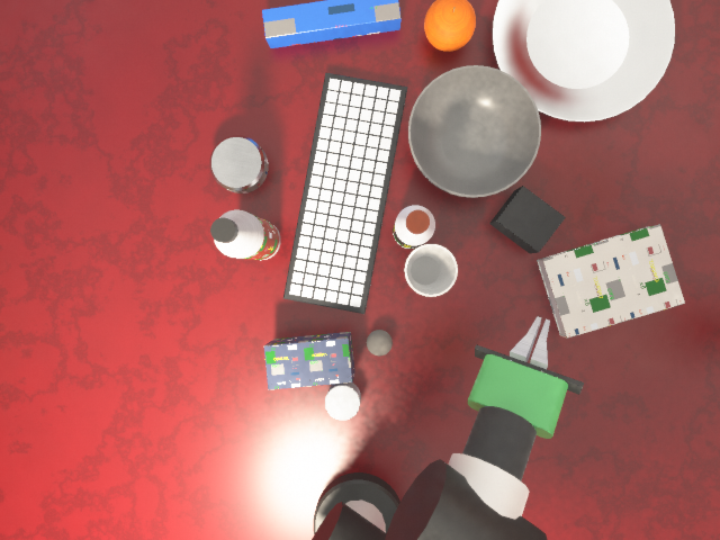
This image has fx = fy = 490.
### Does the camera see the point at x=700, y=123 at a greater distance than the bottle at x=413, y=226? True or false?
true

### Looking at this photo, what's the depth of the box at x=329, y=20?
74.4 centimeters

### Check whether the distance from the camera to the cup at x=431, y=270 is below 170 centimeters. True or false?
true

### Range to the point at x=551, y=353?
76.7 centimeters

